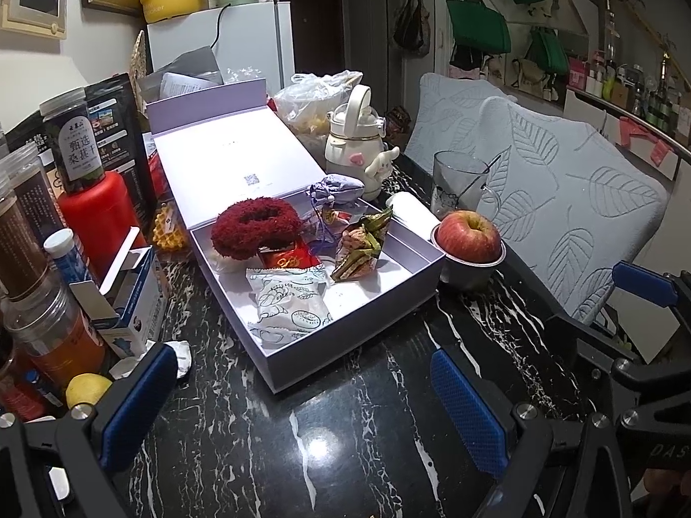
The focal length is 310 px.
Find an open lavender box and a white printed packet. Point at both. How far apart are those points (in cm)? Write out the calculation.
Open lavender box: at (353, 328), depth ≈ 27.1 cm
White printed packet: at (290, 303), depth ≈ 29.2 cm
Gap across the image ≈ 6.0 cm
Depth gap = 29.2 - 27.1 = 2.1 cm
Total distance = sqrt(gap across the image^2 + depth gap^2) = sqrt(6.0^2 + 2.1^2) = 6.4 cm
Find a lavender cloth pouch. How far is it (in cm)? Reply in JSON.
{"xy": [335, 191], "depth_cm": 36.3}
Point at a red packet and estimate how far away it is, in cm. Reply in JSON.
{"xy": [288, 261], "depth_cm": 35.2}
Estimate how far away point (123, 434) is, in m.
0.065
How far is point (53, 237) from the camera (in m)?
0.224
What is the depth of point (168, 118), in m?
0.447
